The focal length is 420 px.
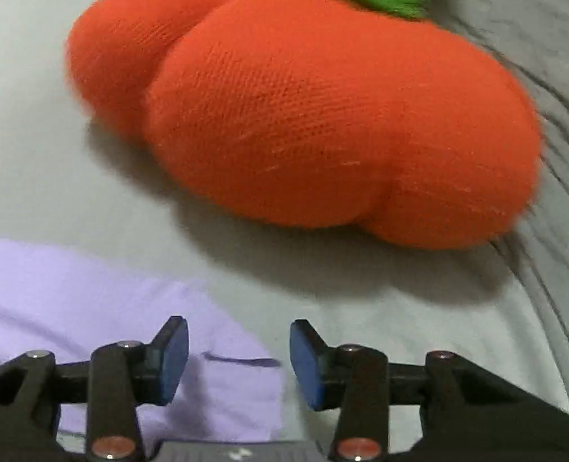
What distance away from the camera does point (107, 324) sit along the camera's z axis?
6.96 inches

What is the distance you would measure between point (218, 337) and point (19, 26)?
0.53 m

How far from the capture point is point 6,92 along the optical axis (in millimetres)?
308

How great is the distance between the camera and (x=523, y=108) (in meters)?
0.25

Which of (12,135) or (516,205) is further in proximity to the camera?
(12,135)

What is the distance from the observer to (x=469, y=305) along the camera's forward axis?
232 mm

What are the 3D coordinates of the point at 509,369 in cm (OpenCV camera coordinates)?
(12.8, 7.7, 20.1)

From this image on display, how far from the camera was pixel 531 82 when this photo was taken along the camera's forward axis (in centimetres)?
36.8

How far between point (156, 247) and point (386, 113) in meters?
0.14

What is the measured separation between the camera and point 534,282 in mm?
249

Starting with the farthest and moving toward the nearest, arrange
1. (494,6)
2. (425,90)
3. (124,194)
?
1. (494,6)
2. (124,194)
3. (425,90)

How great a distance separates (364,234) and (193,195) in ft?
0.36

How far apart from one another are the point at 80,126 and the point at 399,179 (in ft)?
0.78

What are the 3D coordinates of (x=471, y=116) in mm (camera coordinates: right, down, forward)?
(103, -61, 206)

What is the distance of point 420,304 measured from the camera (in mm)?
227

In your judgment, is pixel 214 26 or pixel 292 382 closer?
pixel 292 382

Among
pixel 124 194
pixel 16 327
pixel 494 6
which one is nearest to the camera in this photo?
pixel 16 327

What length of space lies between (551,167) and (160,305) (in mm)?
332

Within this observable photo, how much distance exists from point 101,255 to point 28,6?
589 mm

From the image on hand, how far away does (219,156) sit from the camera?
0.21 m

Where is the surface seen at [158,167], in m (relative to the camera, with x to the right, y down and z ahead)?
(-0.084, -0.042, 0.269)

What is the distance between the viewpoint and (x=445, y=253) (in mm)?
260

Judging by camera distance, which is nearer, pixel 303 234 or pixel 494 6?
pixel 303 234
